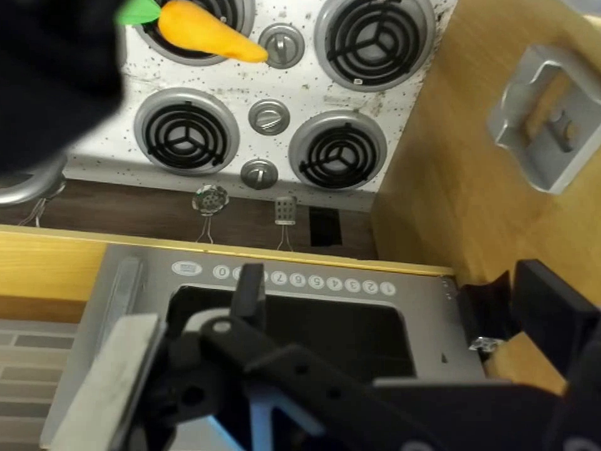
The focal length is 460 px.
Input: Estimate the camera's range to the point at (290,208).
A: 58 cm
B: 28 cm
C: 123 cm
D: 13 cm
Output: A
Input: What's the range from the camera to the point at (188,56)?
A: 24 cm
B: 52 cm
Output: B
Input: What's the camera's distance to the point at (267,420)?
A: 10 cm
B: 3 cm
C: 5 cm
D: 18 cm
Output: A
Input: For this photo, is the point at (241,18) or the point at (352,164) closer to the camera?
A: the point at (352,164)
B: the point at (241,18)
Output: B
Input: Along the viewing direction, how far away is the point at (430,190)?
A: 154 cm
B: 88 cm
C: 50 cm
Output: C
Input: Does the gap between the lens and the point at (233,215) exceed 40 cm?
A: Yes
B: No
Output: A
